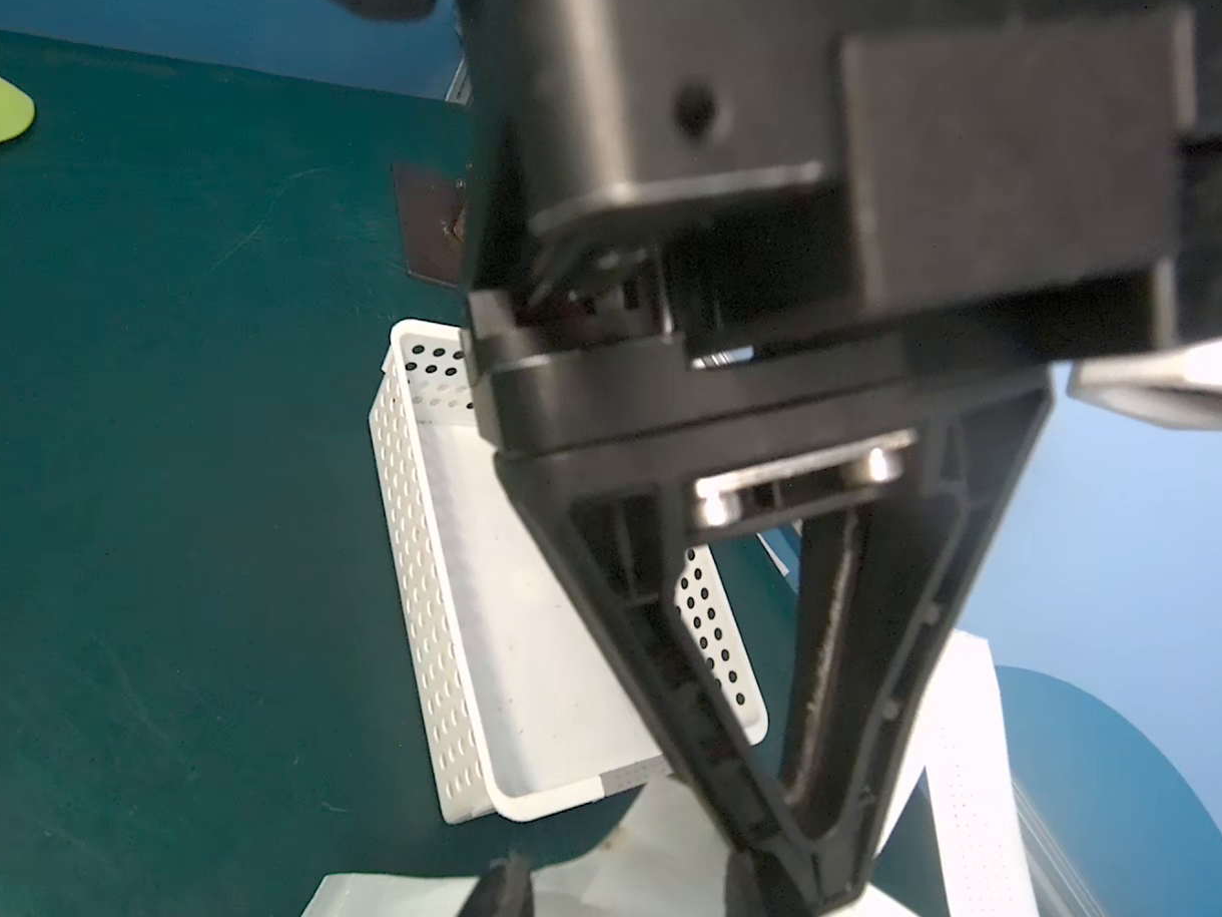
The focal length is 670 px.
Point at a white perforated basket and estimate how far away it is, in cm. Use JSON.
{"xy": [534, 729], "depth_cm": 46.0}
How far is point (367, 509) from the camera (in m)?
0.47
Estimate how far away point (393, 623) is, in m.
0.44
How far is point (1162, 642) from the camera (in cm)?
50.4
